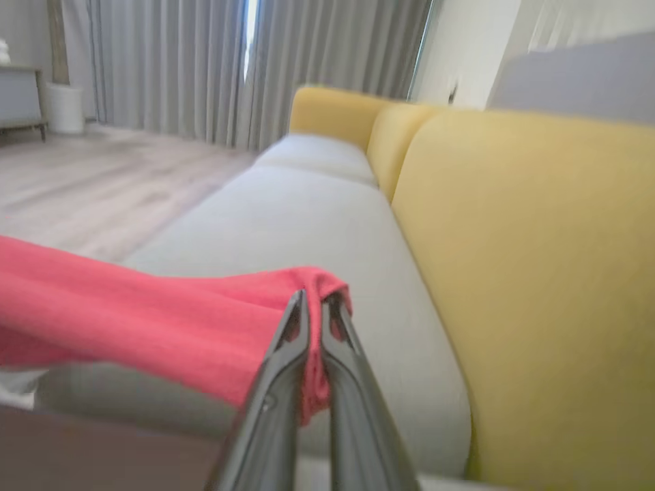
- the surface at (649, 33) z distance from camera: 725 mm
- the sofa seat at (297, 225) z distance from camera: 738 mm
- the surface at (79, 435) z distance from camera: 235 mm
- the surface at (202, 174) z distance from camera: 2253 mm
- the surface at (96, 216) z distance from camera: 1410 mm
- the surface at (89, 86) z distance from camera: 3136 mm
